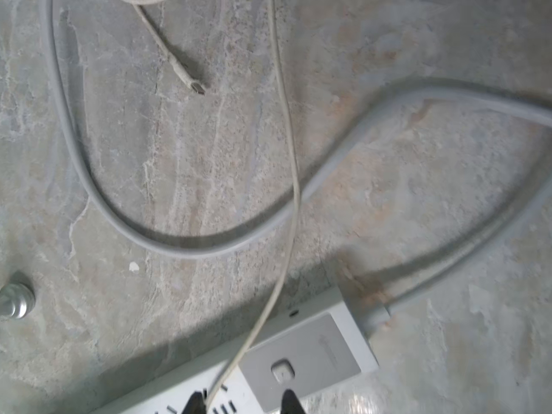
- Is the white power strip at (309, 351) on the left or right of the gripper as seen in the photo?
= right
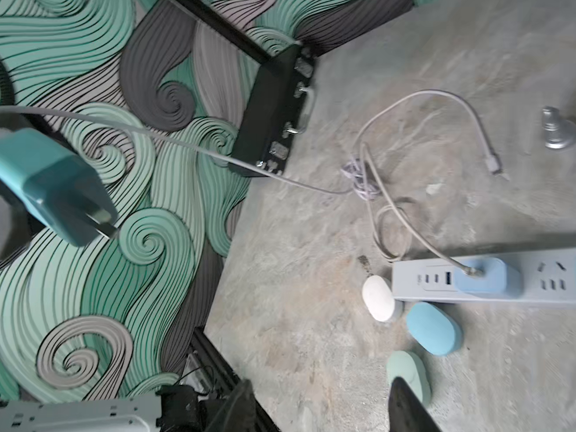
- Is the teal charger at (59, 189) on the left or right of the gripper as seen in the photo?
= left
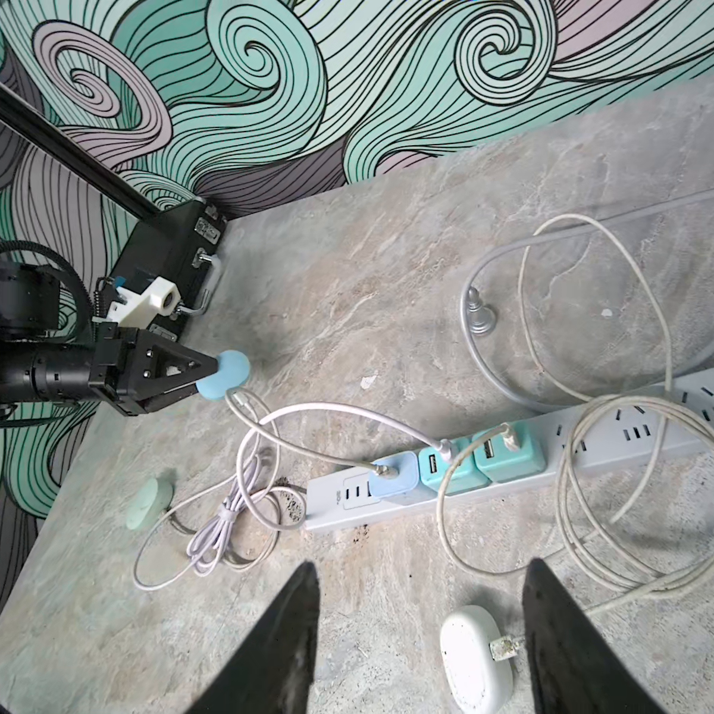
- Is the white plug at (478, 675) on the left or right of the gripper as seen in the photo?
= right
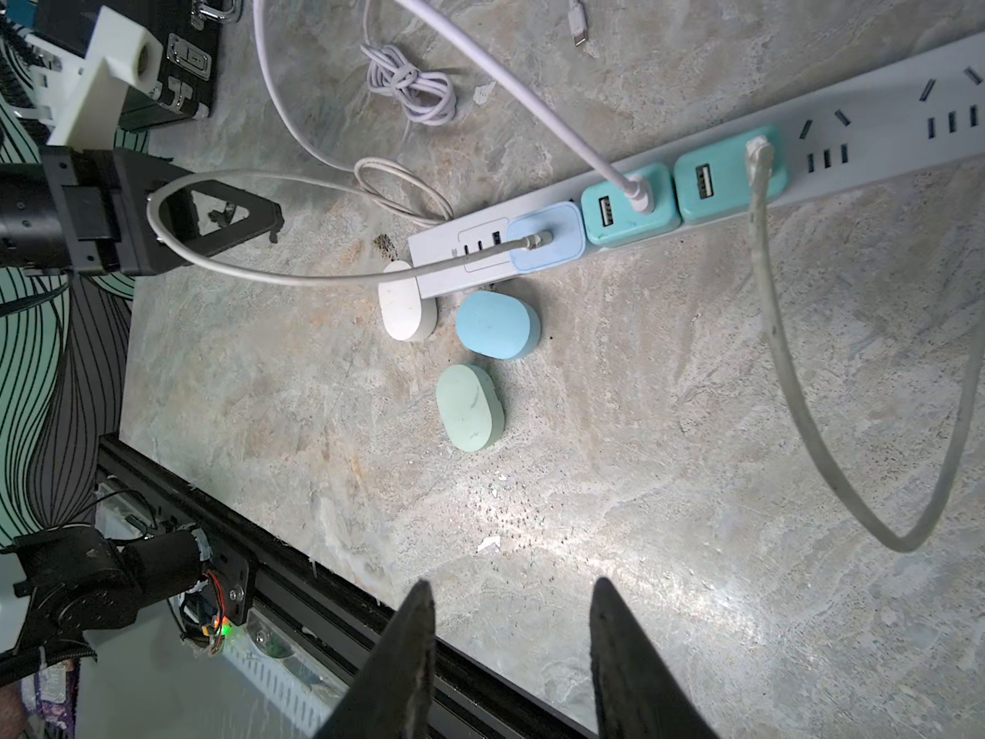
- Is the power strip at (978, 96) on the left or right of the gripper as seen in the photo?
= right
